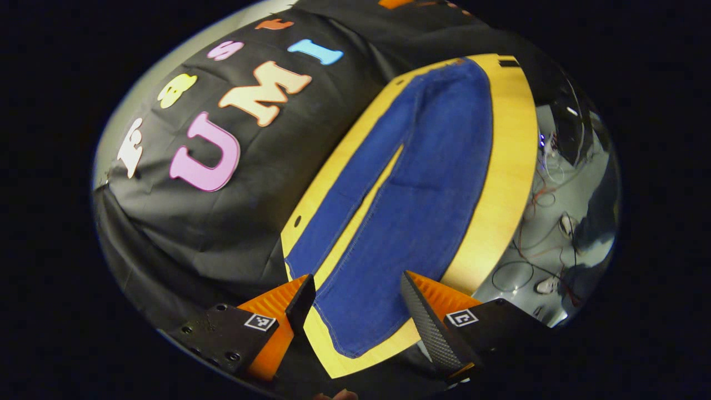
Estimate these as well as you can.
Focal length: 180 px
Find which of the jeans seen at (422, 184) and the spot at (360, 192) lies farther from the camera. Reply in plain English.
The spot at (360, 192) is further.

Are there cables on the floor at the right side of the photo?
Yes, several thin cables are lying on the floor there.

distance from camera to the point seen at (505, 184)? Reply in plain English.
Maybe 160 millimetres.

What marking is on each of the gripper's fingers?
Each finger has a small black-and-white square marker on it.

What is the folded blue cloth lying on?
a yellow board

